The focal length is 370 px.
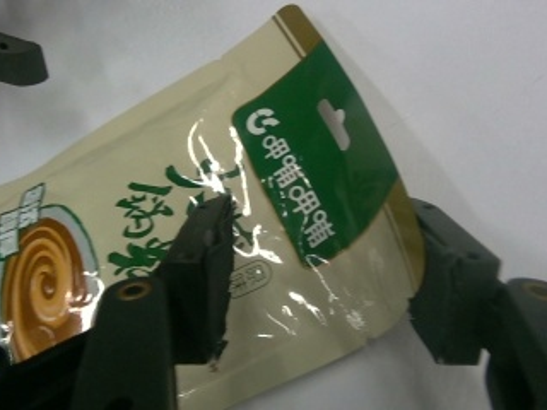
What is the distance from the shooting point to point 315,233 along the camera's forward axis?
11.8 cm

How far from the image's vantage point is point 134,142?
0.517ft

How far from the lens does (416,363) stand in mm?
107

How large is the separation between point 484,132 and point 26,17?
0.251 m

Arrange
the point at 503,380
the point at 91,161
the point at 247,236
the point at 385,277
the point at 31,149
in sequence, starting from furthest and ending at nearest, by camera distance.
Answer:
the point at 31,149, the point at 91,161, the point at 247,236, the point at 385,277, the point at 503,380

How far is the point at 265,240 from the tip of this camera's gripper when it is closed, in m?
0.019

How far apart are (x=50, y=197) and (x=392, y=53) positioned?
0.488 feet

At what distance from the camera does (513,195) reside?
11.4 centimetres

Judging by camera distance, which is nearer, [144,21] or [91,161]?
[91,161]

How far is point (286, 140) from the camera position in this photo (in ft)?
0.439

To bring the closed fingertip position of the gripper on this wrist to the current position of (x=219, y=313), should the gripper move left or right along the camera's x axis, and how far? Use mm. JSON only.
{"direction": "left", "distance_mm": 24}

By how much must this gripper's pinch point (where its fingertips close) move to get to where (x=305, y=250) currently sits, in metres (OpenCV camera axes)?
(-0.001, 0.008, 0.006)

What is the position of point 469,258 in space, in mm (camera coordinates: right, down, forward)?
(37, 10, 69)

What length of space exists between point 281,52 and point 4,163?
145 millimetres

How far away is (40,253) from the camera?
0.140 meters

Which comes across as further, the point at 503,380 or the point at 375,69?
the point at 375,69

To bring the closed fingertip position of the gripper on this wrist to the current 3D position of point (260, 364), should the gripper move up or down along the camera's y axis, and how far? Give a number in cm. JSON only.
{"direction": "down", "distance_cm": 4.2}

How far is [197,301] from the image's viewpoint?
0.076 m

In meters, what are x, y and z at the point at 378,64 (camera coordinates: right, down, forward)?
(0.041, -0.055, 0.143)

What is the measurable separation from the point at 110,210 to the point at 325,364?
95 mm

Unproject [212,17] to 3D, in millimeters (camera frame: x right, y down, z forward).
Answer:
(-29, -89, 177)

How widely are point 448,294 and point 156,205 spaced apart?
104 millimetres

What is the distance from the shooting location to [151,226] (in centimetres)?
13.5

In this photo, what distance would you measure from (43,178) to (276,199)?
110mm

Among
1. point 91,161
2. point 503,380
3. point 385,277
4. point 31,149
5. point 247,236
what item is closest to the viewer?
point 503,380

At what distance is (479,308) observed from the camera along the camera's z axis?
7.0 centimetres

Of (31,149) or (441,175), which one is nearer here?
(441,175)
